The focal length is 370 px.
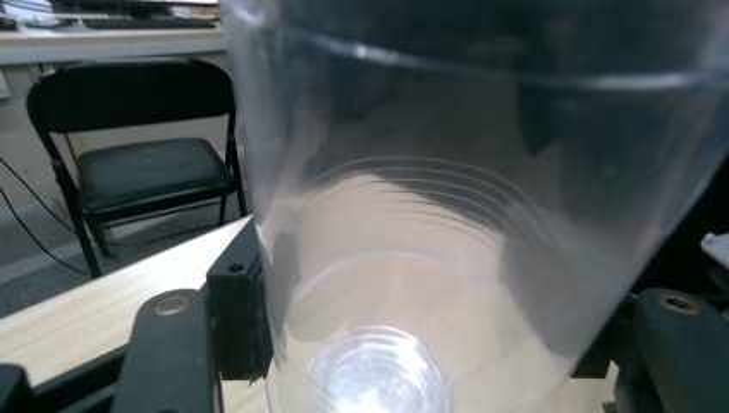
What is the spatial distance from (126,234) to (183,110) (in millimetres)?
721

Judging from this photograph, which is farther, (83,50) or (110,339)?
(83,50)

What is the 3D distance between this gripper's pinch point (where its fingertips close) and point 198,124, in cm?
144.4

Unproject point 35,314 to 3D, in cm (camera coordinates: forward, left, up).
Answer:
(35.3, 31.4, -10.2)

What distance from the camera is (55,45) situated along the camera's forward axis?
1042mm

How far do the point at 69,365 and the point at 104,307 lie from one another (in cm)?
6.5

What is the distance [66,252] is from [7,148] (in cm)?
37.5

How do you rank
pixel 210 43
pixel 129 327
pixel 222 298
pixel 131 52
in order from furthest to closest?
pixel 210 43
pixel 131 52
pixel 129 327
pixel 222 298

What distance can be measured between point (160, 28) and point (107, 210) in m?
0.74

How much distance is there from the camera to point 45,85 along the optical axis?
750 mm

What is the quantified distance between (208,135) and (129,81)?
1.924 ft

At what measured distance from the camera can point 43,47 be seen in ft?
3.37

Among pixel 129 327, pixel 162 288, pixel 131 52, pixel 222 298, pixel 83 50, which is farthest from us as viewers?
pixel 131 52

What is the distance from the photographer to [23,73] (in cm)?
102.0

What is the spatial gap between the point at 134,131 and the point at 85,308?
110.8cm

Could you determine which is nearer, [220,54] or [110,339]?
[110,339]

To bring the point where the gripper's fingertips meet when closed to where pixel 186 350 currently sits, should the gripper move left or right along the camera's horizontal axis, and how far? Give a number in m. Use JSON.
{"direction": "left", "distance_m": 0.036}

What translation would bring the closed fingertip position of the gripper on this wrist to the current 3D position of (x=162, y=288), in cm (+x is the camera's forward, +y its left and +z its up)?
(28.0, 22.4, -7.9)

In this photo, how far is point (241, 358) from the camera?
7.5cm

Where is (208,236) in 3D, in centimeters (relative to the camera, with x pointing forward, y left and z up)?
(47.6, 19.9, -3.8)

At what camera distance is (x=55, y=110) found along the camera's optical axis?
792 millimetres

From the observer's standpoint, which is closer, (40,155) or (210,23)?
(40,155)

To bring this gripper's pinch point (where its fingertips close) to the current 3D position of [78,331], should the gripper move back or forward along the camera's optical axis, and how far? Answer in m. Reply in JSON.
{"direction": "forward", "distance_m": 0.227}

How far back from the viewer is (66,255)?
124.6 centimetres

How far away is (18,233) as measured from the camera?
1.15 metres

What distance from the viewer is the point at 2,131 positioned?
3.367ft

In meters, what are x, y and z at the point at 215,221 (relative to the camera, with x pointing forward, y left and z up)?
(1.505, 0.602, -0.057)
